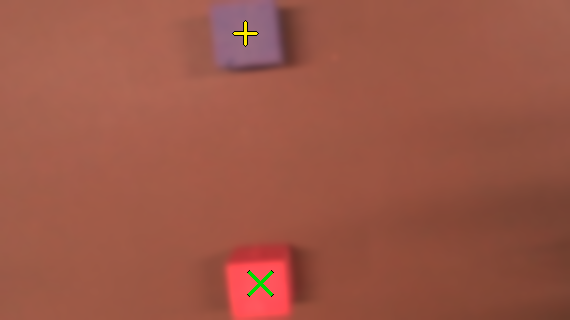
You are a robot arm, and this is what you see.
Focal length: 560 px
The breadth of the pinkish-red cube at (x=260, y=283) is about 66 mm.
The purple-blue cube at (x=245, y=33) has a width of 66 mm.
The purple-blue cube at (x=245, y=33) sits 520 mm from the camera.
